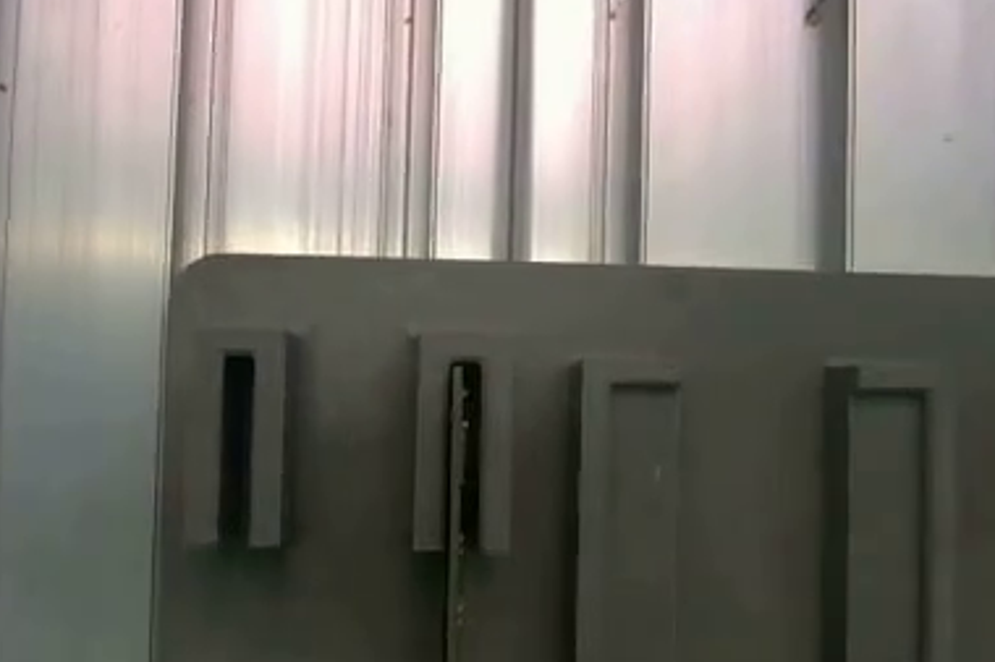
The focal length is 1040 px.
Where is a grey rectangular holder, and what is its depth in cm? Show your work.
Location: (624, 396)
Opposite edges: (578, 529), (677, 530)
Apparent span = sqrt((677 - 578)**2 + (530 - 529)**2) = 99 px
Actual span ~ 1.8 cm
Depth = focal length * actual span / apparent span = 1040 * 1.8 / 99 = 18.9 cm
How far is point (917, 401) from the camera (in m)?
0.180
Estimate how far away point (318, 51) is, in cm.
19.8
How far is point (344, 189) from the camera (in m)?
0.196
